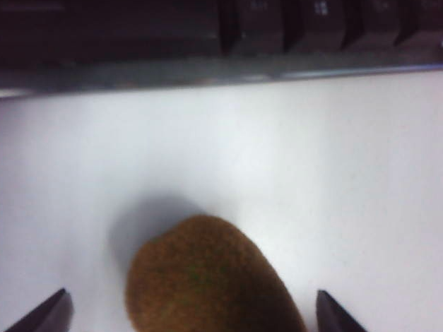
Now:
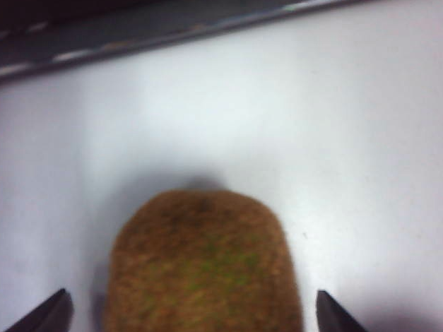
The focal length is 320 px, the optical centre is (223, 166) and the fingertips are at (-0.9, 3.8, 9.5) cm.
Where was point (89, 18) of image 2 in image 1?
[112, 63]
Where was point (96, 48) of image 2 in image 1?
[110, 85]
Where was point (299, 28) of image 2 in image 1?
[271, 93]
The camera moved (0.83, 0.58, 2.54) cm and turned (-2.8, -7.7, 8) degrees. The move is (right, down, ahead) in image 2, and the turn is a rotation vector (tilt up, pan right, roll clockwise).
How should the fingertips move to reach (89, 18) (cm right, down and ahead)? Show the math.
Match in image 1: (112, 63)
Lens distortion: small
With the camera's turn undone = (112, 63) rotated by (2.8, 7.7, -8) degrees = (143, 63)
Disparity in x = 143 - 89 = 54 px
Pixels from centre = 143 - 223 = -80 px
Depth = (focal length * move right - pixels from centre * move ahead) / disparity = (320 * 0.83 - (-80) * 2.54) / 54 = (265.6 - (-203.2)) / 54 = 468.8 / 54 = 8.7 cm
Right of the camera = (x - centre x) * depth / focal length = (89 - 223) * 8.7 / 320 = -3.6 cm
Down from the camera = (y - centre y) * depth / focal length = (18 - 166) * 8.7 / 320 = -4.0 cm
From the fingertips = (right, down, depth) - fingertips = (-3.6, -4.0, 8.7) - (-0.9, 3.8, 9.5) = (-2.7, -7.8, -0.8) cm
Between the fingers? no
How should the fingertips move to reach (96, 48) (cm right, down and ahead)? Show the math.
Match in image 1: (110, 85)
Lens distortion: small
With the camera's turn undone = (110, 85) rotated by (2.8, 7.7, -8) degrees = (144, 85)
Disparity in x = 144 - 96 = 48 px
Pixels from centre = 144 - 223 = -79 px
Depth = (focal length * move right - pixels from centre * move ahead) / disparity = (320 * 0.83 - (-79) * 2.54) / 48 = (265.6 - (-200.66)) / 48 = 466.26 / 48 = 9.7 cm
Right of the camera = (x - centre x) * depth / focal length = (96 - 223) * 9.7 / 320 = -3.8 cm
Down from the camera = (y - centre y) * depth / focal length = (48 - 166) * 9.7 / 320 = -3.6 cm
From the fingertips = (right, down, depth) - fingertips = (-3.8, -3.6, 9.7) - (-0.9, 3.8, 9.5) = (-2.9, -7.4, 0.2) cm
Between the fingers? no
